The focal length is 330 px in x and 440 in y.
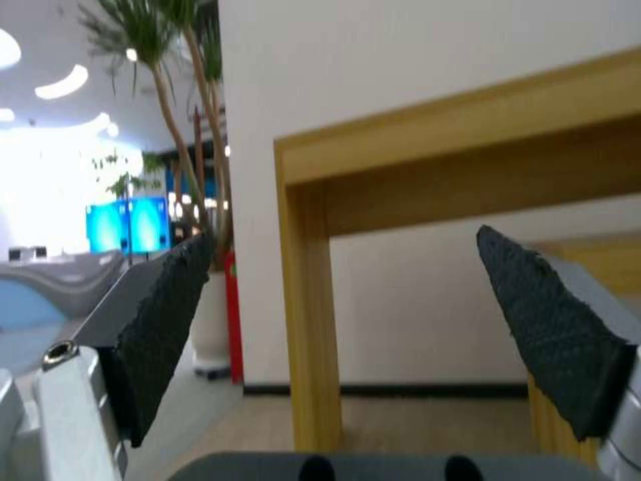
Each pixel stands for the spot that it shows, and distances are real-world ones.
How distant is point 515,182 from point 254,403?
1.242 m

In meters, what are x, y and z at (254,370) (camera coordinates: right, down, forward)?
(-0.325, 0.472, 1.551)

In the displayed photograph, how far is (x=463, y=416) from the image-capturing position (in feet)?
3.756

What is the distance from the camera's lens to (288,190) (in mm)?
887

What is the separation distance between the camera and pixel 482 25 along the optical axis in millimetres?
1268

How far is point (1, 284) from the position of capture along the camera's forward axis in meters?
4.944

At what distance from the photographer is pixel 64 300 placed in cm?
542.1

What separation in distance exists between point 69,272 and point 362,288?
6.089 meters

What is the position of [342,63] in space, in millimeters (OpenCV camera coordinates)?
(92, -587, 1431)

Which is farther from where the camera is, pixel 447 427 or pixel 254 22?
pixel 254 22

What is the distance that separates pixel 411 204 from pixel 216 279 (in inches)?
46.84

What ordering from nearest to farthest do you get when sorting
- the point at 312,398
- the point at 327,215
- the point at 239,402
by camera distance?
the point at 312,398 < the point at 327,215 < the point at 239,402

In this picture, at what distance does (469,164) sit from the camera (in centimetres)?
92.7

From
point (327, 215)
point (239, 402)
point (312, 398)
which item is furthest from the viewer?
point (239, 402)

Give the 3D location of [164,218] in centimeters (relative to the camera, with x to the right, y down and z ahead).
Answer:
(-351.7, -35.2, 720.1)

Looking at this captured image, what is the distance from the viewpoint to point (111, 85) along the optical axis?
15.348ft

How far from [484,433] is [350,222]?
677 millimetres

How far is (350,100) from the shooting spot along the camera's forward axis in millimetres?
1426

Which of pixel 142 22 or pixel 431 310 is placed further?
pixel 142 22

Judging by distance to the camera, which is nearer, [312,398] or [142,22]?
[312,398]

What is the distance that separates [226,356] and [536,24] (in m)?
1.866

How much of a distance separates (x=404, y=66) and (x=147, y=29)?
4.847 feet

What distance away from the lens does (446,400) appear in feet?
4.132
